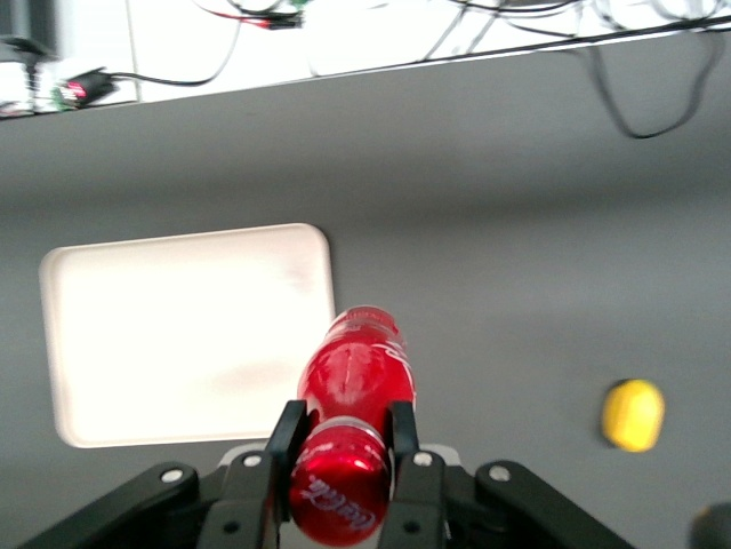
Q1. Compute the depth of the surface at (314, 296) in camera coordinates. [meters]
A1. 0.556 meters

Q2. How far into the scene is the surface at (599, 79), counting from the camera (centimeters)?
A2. 52.8 centimeters

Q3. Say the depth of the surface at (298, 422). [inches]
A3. 5.3 inches

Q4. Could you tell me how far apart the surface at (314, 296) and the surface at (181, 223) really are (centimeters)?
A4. 19.8 centimeters

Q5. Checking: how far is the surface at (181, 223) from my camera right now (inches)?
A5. 22.3 inches

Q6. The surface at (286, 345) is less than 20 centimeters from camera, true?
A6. No

